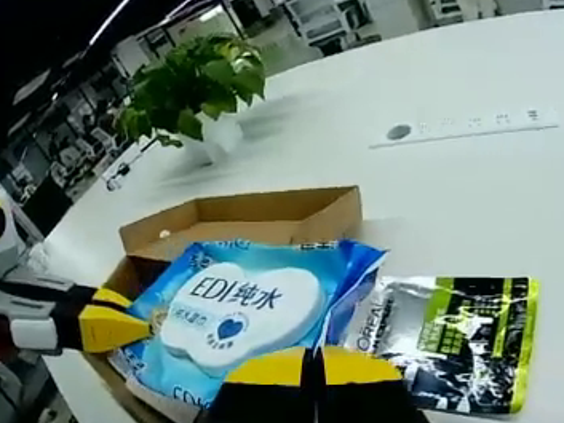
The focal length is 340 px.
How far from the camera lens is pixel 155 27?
5.596 m

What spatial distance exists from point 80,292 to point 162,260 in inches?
6.78

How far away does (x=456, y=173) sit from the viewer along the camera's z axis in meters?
0.367

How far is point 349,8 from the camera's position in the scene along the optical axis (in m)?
2.933

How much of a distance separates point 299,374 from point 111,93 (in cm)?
709.5

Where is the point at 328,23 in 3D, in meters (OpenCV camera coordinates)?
(0.423, -1.852, 2.921)

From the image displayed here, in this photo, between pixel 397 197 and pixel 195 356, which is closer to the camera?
pixel 195 356

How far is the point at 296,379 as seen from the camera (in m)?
0.086

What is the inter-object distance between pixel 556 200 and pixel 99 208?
4.296 ft

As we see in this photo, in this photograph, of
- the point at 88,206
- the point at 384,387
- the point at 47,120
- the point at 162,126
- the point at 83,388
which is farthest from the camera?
the point at 47,120

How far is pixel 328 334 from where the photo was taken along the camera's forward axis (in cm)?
13.5

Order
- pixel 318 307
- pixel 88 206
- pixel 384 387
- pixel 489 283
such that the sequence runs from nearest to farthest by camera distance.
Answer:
pixel 384 387 < pixel 318 307 < pixel 489 283 < pixel 88 206

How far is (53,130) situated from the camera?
5447mm

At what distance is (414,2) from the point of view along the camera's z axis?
247.7 centimetres

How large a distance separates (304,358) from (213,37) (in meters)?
0.730

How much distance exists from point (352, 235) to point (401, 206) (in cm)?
6.8

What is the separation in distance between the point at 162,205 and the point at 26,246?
1857 mm

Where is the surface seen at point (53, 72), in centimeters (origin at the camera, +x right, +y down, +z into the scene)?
(-458.7, -265.0, 511.3)

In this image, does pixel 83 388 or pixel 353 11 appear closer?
pixel 83 388

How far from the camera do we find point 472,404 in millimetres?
184

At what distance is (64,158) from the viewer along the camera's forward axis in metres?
5.691

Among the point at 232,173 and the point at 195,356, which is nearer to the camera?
the point at 195,356

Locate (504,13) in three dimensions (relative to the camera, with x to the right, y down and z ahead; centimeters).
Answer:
(171.0, -156.4, 187.7)
